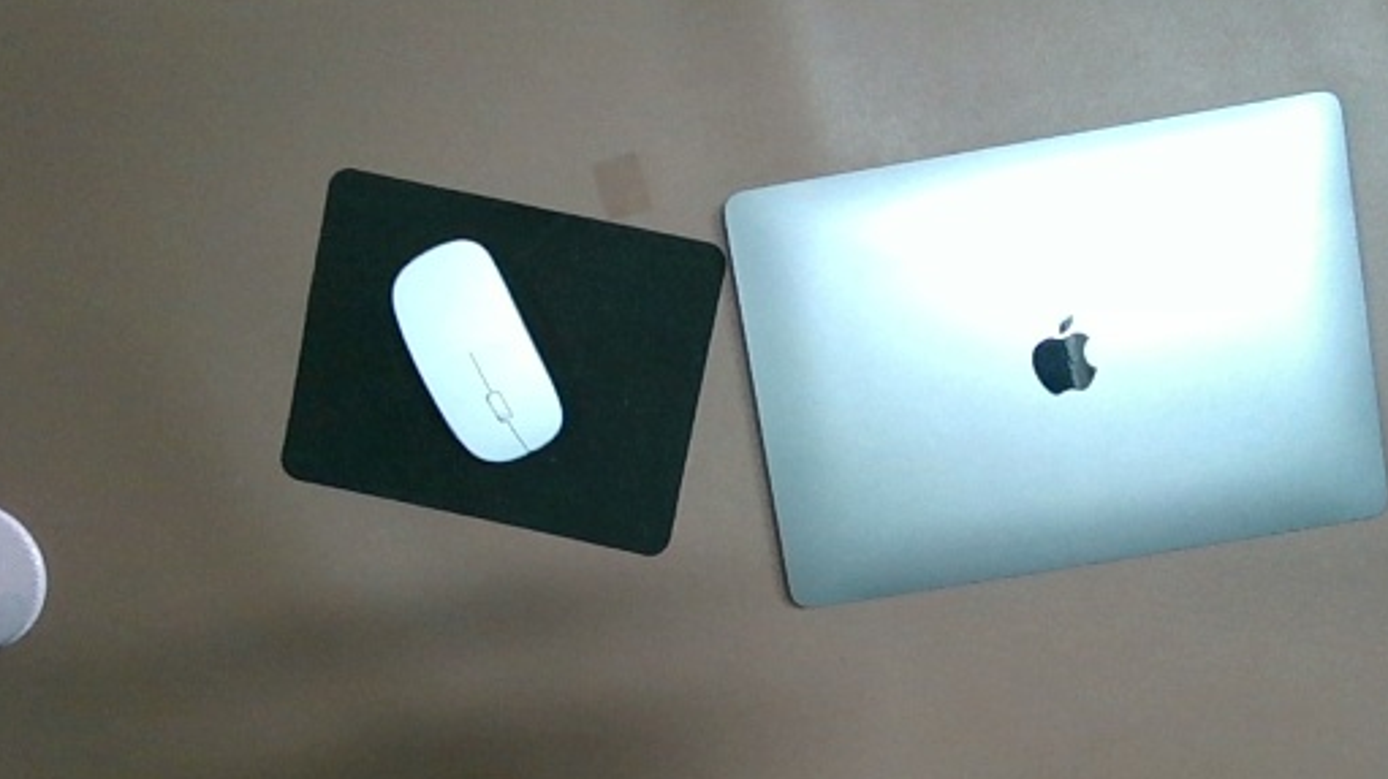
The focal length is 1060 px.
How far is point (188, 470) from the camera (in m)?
0.551
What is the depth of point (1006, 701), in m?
0.545
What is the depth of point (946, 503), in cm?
53.1
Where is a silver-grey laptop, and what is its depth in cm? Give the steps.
Position in the image: (1063, 351)
Endpoints: (759, 405), (1361, 301)
Apparent size = √((1361 − 759)² + (405 − 301)²) = 611 px
Actual size ≈ 30.1 cm
Depth = focal length × actual size ÷ apparent size = 1060 × 30.1 ÷ 611 = 52.2 cm
